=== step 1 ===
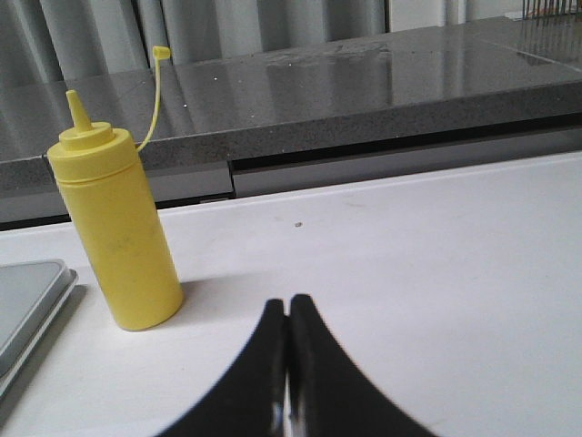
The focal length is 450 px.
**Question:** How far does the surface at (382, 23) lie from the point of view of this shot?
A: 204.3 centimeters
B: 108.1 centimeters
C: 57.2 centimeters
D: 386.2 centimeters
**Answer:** B

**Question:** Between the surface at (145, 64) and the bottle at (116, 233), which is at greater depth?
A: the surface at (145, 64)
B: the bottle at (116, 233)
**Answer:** A

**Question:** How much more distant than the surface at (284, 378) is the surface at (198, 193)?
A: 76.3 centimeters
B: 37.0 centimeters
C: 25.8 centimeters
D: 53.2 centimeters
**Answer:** D

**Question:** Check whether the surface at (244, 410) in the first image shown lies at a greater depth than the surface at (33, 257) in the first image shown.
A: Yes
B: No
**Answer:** B

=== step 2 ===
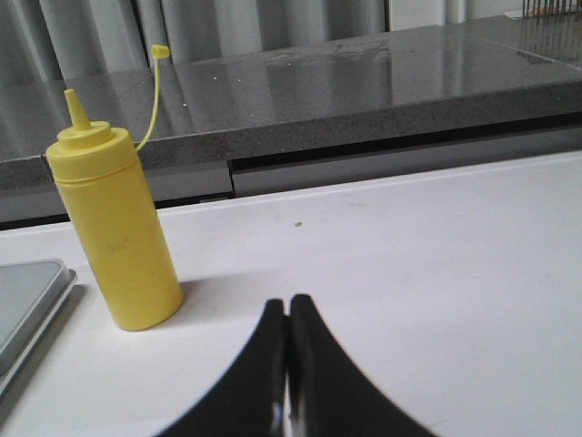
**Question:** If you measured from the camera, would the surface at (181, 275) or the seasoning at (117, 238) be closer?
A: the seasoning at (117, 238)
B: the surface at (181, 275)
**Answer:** A

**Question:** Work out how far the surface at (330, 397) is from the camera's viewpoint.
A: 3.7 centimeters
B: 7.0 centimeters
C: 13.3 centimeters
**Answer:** B

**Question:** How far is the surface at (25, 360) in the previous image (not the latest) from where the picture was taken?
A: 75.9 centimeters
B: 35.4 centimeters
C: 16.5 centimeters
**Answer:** B

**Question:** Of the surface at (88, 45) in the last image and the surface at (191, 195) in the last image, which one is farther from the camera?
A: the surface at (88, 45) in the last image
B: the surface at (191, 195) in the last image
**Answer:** A

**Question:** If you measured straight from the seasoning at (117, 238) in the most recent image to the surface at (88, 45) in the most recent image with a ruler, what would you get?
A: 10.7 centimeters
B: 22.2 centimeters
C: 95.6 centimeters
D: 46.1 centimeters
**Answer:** C

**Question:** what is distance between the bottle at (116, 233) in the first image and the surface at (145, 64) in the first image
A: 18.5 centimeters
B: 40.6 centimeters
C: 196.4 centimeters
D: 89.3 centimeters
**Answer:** D

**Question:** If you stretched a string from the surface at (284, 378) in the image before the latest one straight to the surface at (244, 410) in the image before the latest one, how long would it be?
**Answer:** 1.4 centimeters.

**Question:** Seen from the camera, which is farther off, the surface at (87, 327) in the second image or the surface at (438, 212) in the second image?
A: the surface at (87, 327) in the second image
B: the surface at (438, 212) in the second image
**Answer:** B

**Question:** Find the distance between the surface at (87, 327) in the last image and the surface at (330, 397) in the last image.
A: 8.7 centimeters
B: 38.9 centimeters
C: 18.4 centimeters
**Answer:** B

